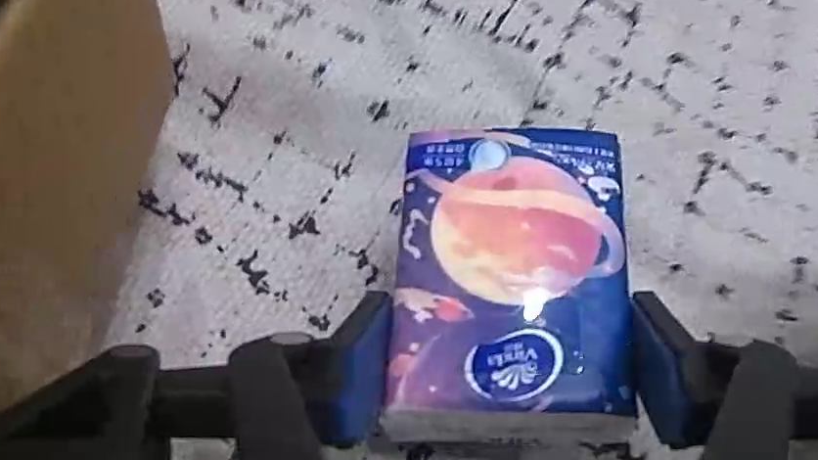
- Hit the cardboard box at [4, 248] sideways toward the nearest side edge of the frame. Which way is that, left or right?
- Left
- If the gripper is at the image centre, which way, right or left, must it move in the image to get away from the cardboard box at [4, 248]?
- Right
